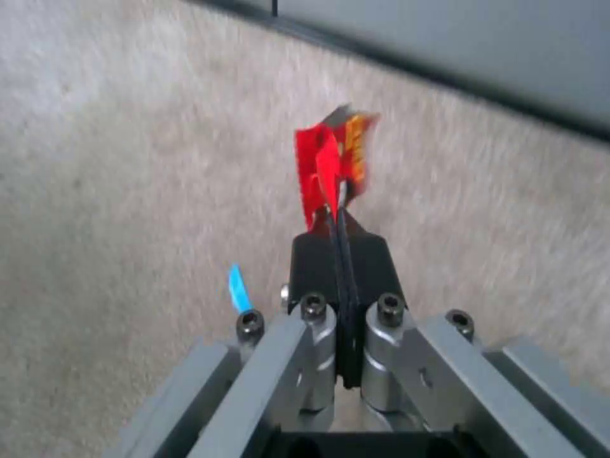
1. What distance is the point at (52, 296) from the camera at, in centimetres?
22.7 cm or so.
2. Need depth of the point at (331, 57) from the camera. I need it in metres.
Depth: 0.400 m.
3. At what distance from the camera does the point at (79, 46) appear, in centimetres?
Looks like 35.0 cm.
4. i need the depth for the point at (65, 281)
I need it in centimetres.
Depth: 23.1 cm.
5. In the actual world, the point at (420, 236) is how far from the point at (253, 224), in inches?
Roughly 6.2 in.
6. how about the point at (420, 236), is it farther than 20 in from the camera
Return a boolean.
false
